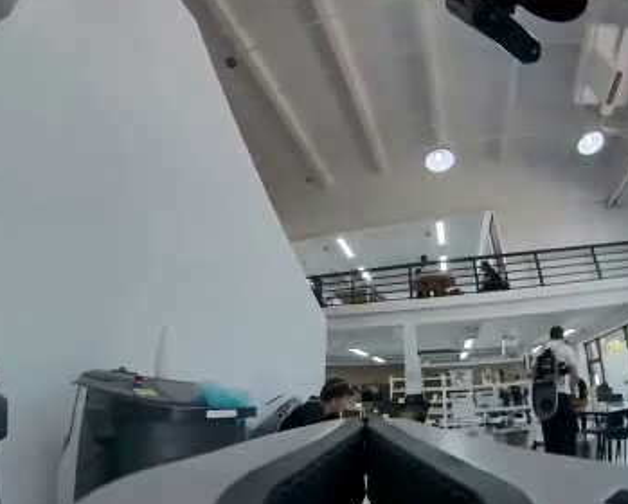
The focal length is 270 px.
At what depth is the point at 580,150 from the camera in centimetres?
364.0

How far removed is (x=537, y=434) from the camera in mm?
2930

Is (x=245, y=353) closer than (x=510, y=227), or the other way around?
(x=245, y=353)

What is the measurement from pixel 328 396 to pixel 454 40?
5.654 meters

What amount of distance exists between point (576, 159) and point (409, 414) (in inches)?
278.26

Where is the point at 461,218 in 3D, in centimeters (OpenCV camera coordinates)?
(356.2, -89.4, 605.2)

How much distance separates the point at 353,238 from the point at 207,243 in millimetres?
5553

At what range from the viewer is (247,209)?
2.456m

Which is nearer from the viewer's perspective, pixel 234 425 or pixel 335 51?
pixel 234 425

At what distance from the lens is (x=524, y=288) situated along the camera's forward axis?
4193 millimetres

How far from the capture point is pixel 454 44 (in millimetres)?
3840

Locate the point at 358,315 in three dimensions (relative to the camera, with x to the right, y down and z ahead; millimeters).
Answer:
(929, 1346, 5552)

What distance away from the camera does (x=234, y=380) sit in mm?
1896

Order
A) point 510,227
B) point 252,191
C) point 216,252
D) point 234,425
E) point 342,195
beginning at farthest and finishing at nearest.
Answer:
point 342,195 → point 510,227 → point 252,191 → point 216,252 → point 234,425

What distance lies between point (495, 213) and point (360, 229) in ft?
10.840

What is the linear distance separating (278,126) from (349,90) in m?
1.672

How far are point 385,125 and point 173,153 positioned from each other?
502.0 centimetres

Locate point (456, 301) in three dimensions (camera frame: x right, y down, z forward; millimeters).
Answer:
(2717, 923, 4699)

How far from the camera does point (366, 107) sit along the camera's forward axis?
526.6 centimetres

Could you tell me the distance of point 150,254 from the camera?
149.1 cm

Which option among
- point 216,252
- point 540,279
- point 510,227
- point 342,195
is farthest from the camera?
point 342,195

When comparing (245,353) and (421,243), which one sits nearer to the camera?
(245,353)

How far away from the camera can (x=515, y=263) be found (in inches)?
186.24
